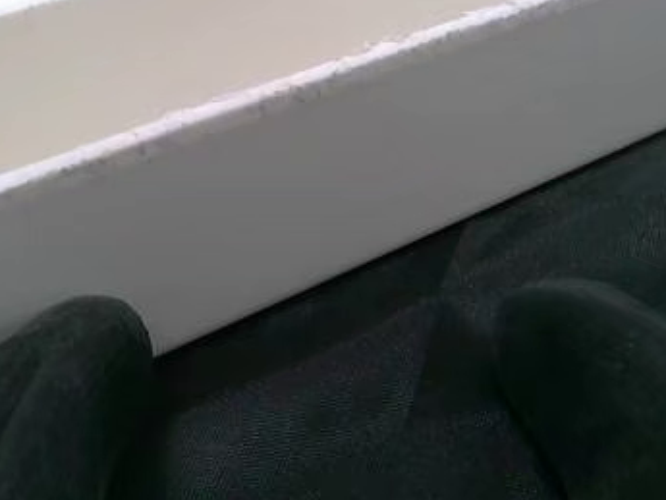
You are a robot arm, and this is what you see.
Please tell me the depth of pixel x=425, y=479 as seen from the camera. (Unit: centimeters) 9.0 cm.
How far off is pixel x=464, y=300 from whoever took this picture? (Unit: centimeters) 10.9 cm.
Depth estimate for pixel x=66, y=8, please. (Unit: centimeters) 11.9 cm.
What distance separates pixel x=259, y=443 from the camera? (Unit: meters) 0.092 m.
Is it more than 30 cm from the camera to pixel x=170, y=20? No.
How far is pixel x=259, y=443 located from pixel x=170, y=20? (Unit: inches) 3.0 in.
